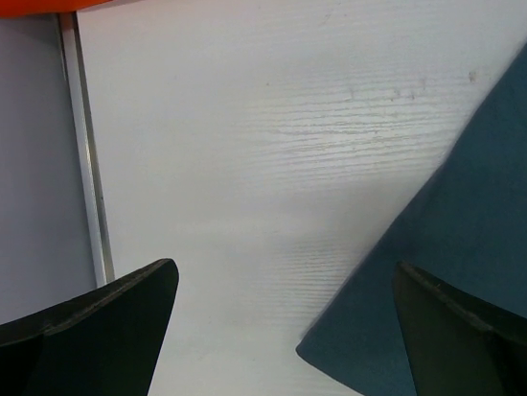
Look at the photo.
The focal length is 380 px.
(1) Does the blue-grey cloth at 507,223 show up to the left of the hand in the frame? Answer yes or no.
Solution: no
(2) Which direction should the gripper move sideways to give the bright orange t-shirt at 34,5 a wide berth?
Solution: right
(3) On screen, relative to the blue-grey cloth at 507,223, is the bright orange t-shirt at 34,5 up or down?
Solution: up
